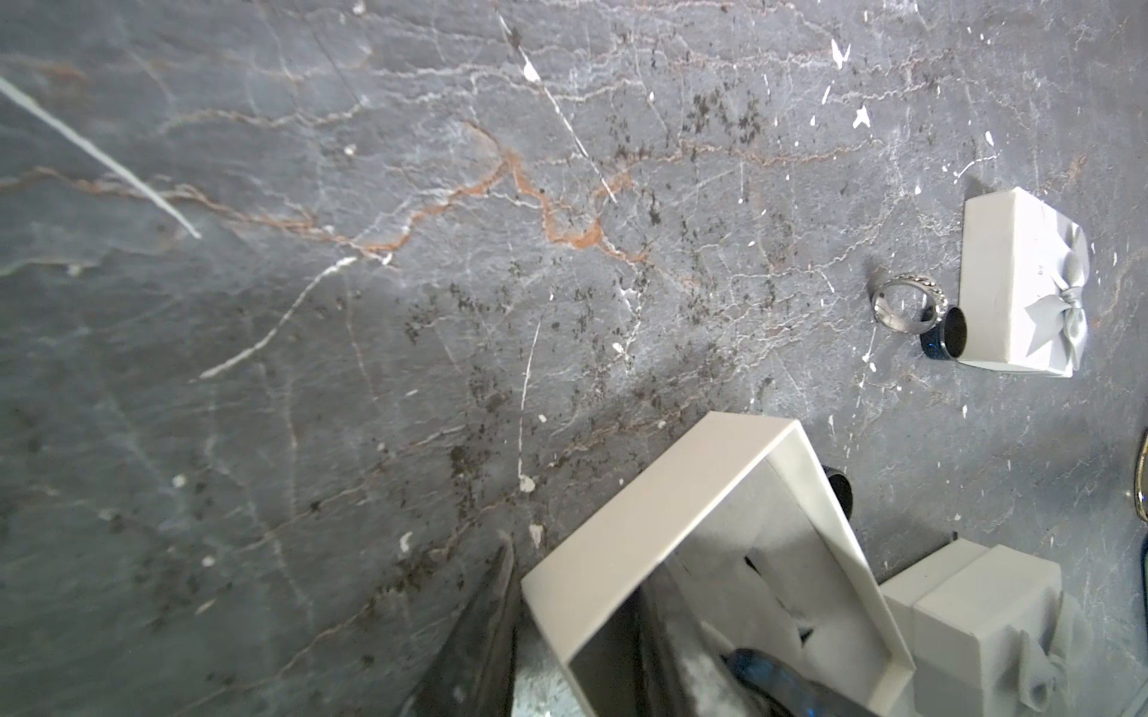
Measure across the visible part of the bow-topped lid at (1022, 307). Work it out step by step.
Actual span ~ 7.3 cm
Edge pixels: (1018, 372), (1031, 195)
Span in pixels = sqrt((1031 - 1018)**2 + (372 - 195)**2) = 177 px
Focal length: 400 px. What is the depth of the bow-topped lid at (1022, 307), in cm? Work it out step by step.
Distance from the camera = focal length * actual span / span in pixels = 400 * 7.3 / 177 = 16.5 cm
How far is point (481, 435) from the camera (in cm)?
9.3
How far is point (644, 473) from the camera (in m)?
0.110
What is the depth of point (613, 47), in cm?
10.7
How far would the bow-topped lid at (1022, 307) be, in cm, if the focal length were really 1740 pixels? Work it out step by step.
Distance from the camera = focal length * actual span / span in pixels = 1740 * 7.3 / 177 = 71.8 cm
